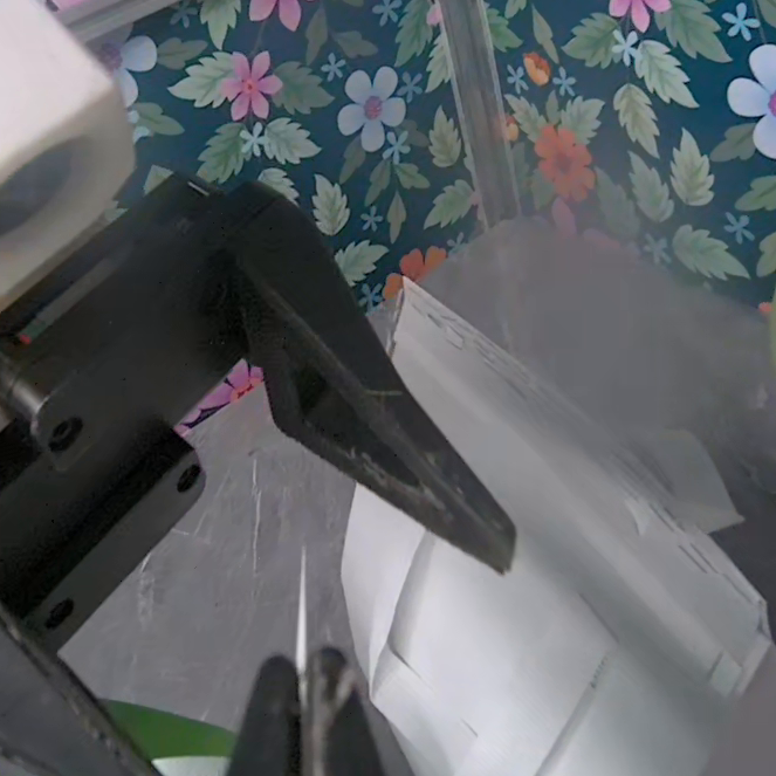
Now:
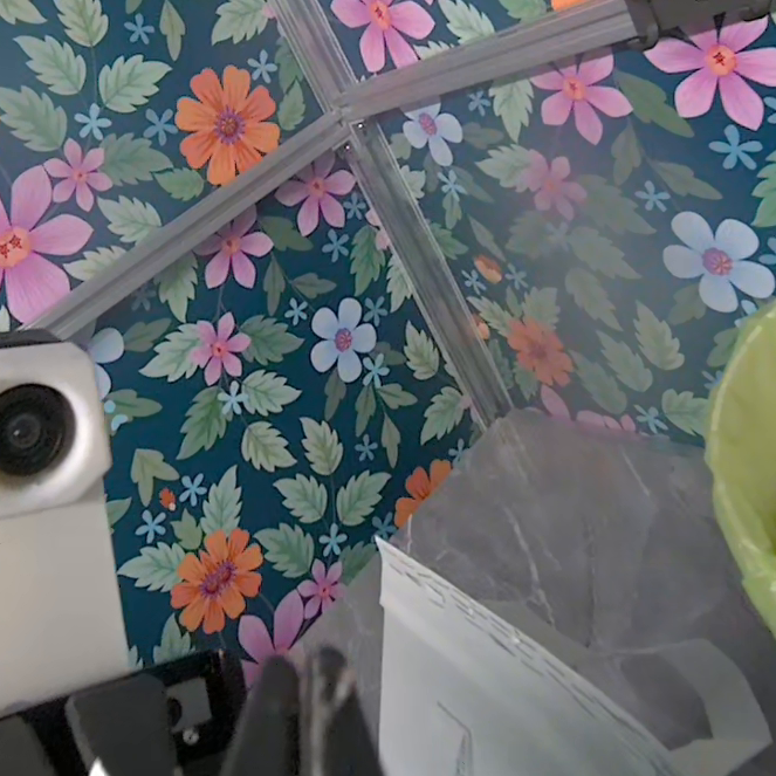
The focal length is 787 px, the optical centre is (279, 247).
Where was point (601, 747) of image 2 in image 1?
[598, 488]
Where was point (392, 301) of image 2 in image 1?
[429, 81]
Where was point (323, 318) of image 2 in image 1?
[358, 81]
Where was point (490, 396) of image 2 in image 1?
[501, 198]
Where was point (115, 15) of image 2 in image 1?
out of view
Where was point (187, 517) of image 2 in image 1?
hidden
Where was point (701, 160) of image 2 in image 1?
out of view
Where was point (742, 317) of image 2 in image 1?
out of view
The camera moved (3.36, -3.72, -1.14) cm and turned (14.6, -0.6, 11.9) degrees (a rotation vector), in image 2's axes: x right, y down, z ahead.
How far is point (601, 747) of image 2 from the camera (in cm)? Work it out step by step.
In image 1: (598, 488)
Lens distortion: small, but non-square pixels can throw off triangulation
Depth by eye ≈ 29.1 cm
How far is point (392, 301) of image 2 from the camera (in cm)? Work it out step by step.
In image 1: (429, 81)
Lens distortion: small, but non-square pixels can throw off triangulation
Depth by eye ≈ 94.8 cm
